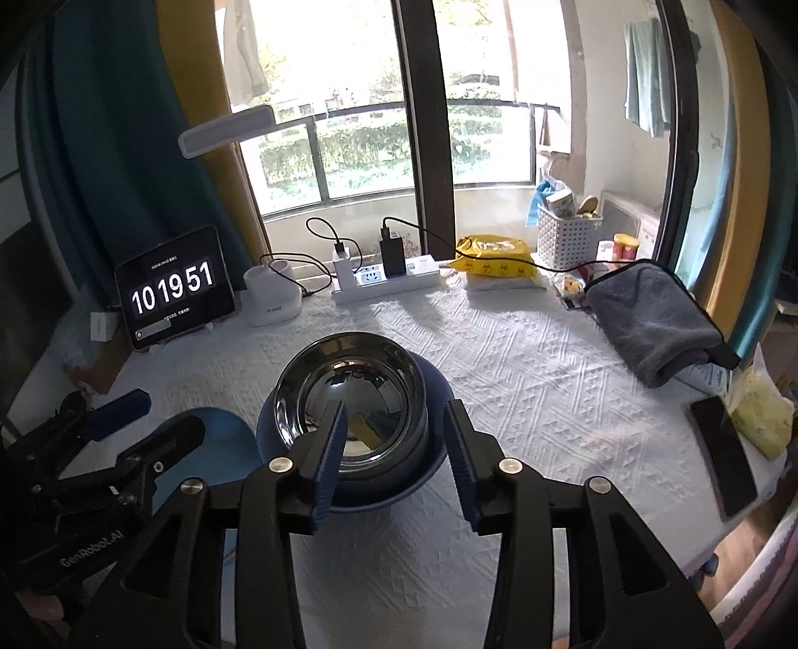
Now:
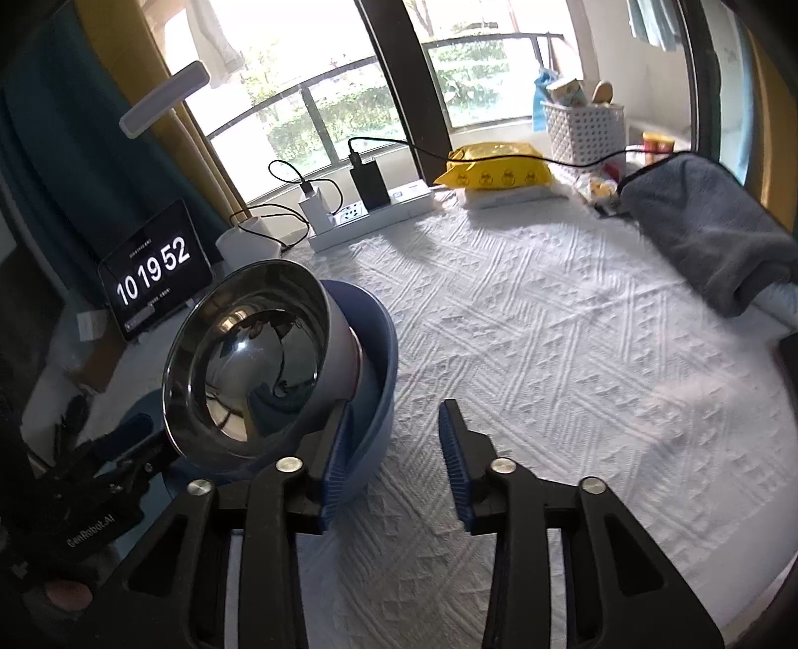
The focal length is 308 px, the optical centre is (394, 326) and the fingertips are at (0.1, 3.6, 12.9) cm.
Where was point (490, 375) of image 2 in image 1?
[487, 418]
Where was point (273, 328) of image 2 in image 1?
[367, 378]
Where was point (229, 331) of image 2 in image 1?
[333, 373]
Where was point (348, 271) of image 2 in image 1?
[372, 328]
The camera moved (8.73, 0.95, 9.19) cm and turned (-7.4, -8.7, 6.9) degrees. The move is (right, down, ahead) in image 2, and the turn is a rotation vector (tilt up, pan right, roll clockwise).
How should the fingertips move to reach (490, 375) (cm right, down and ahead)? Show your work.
Match in image 1: (487, 418)
Lens distortion: too large to triangulate
Depth ≈ 20.4 cm
Right of the camera ≈ 6.6 cm
Down from the camera ≈ 3.4 cm
Offset = (right, down, depth) - fingertips = (6.6, 3.4, 20.4) - (0.1, 3.6, 12.9) = (6.5, -0.2, 7.5) cm
Between the fingers? no
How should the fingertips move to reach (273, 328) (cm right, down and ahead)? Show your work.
Match in image 1: (367, 378)
Lens distortion: small
Without the rotation = (367, 378) rotated by (7.4, 8.7, -6.9) degrees = (418, 338)
Parallax in x = 418 - 273 = 145 px
Pixels from centre = 418 - 394 = 24 px
Depth = (focal length · move right - pixels from centre · move ahead) / parallax = (308 · 8.73 - 24 · 9.19) / 145 = (2688.84 - 220.56) / 145 = 2468.28 / 145 = 17.0 cm
Right of the camera ≈ -7.0 cm
Down from the camera ≈ 0.1 cm
Offset = (right, down, depth) - fingertips = (-7.0, 0.1, 17.0) - (0.1, 3.6, 12.9) = (-7.1, -3.5, 4.1) cm
Between the fingers? no
